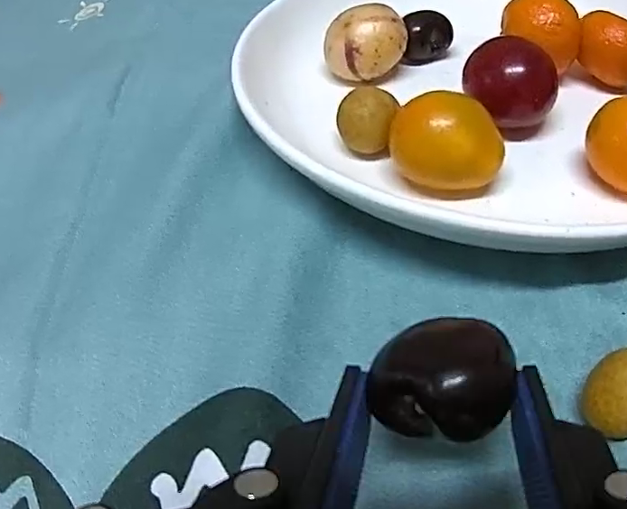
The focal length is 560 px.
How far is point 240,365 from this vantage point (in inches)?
6.54

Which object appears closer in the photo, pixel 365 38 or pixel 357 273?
pixel 357 273

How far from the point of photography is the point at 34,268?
0.20 metres

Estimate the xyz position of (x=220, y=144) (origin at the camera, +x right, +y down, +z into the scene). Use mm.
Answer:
(-41, -47, 238)

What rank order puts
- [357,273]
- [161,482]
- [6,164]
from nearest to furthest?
1. [161,482]
2. [357,273]
3. [6,164]

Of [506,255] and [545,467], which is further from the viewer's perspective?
[506,255]

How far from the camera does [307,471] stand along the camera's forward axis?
8.5 centimetres

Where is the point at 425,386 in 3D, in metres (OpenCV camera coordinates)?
(0.021, 0.026, 0.105)

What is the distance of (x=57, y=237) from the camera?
209 millimetres

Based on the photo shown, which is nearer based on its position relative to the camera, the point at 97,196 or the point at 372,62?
the point at 97,196

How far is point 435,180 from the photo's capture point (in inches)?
7.59

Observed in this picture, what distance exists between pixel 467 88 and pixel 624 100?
67mm

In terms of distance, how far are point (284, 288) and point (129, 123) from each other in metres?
0.13

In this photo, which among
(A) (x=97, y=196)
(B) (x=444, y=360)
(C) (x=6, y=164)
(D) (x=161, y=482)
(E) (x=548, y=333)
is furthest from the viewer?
(C) (x=6, y=164)

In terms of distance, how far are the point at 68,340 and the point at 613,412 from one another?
17.2 centimetres

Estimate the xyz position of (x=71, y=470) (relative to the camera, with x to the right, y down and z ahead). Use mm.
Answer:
(-74, 62, 144)

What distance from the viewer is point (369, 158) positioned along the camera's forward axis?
0.727 feet

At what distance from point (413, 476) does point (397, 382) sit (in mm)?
49

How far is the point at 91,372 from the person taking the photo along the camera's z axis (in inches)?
6.59

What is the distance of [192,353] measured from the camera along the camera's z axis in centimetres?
17.0

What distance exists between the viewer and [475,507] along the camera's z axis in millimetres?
133

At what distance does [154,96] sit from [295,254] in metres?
0.14
